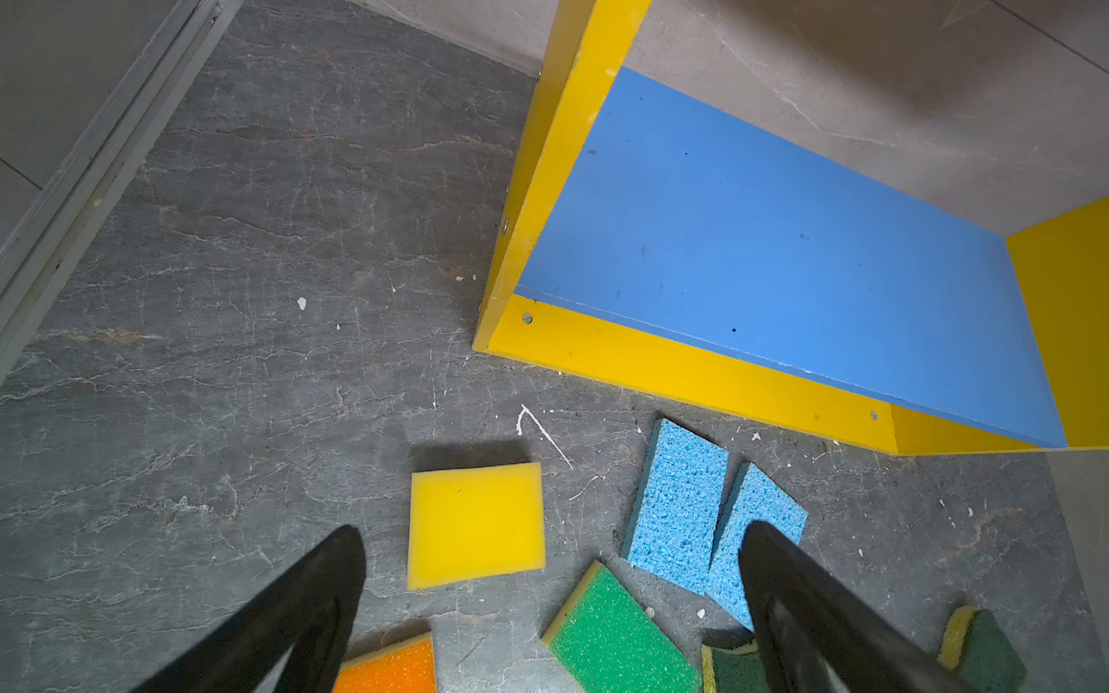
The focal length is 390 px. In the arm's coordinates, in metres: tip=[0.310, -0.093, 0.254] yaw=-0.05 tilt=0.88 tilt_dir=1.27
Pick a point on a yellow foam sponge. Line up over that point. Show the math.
Yellow foam sponge: at (475, 532)
Where the gripper would land: (467, 514)
Offset right in the picture ≈ 0.006 m
Offset up in the picture ≈ -0.012 m
Picture right, in the arm's axes = (cos(yaw), sin(yaw)) = (cos(-0.05), sin(-0.05)) = (0.999, -0.050)
Picture up, in the arm's axes = (-sin(yaw), cos(yaw)) = (0.050, 0.999)
Move = offset right × picture right + offset up × picture up = 0.006 × (0.999, -0.050) + (-0.012) × (0.050, 0.999) = (0.005, -0.012) m
Target = tip + move = (0.310, -0.093) + (0.005, -0.012) = (0.315, -0.105) m
Length of the move = √(0.005² + (-0.012)²) = 0.013 m
Lined up already (within 0.02 m)? 0.013 < 0.02, so yes
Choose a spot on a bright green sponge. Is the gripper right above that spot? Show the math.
Bright green sponge: at (610, 645)
Where the gripper would land: (467, 514)
Offset right in the picture ≈ 0.115 m
Offset up in the picture ≈ -0.089 m
Picture right, in the arm's axes = (cos(yaw), sin(yaw)) = (cos(-0.05), sin(-0.05)) = (0.999, -0.050)
Picture up, in the arm's axes = (-sin(yaw), cos(yaw)) = (0.050, 0.999)
Move = offset right × picture right + offset up × picture up = 0.115 × (0.999, -0.050) + (-0.089) × (0.050, 0.999) = (0.110, -0.095) m
Target = tip + move = (0.310, -0.093) + (0.110, -0.095) = (0.420, -0.188) m
Length of the move = √(0.110² + (-0.095)²) = 0.145 m
Lined up (within 0.02 m)? 0.145 ≥ 0.02, so no
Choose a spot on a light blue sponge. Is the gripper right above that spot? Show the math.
Light blue sponge: at (672, 528)
Where the gripper would land: (467, 514)
Offset right in the picture ≈ 0.180 m
Offset up in the picture ≈ -0.015 m
Picture right, in the arm's axes = (cos(yaw), sin(yaw)) = (cos(-0.05), sin(-0.05)) = (0.999, -0.050)
Picture up, in the arm's axes = (-sin(yaw), cos(yaw)) = (0.050, 0.999)
Move = offset right × picture right + offset up × picture up = 0.180 × (0.999, -0.050) + (-0.015) × (0.050, 0.999) = (0.179, -0.024) m
Target = tip + move = (0.310, -0.093) + (0.179, -0.024) = (0.489, -0.117) m
Length of the move = √(0.179² + (-0.024)²) = 0.181 m
Lined up (within 0.02 m)? 0.181 ≥ 0.02, so no
